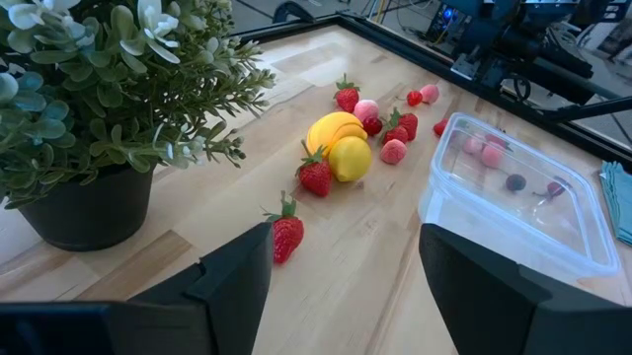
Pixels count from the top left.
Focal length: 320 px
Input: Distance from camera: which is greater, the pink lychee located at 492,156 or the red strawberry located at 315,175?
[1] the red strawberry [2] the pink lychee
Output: [2]
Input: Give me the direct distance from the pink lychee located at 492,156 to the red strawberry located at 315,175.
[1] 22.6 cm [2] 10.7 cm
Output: [1]
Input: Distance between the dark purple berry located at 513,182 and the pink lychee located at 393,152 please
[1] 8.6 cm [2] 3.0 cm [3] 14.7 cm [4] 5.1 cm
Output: [3]
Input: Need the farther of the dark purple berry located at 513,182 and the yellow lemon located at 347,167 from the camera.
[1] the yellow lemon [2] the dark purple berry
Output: [2]
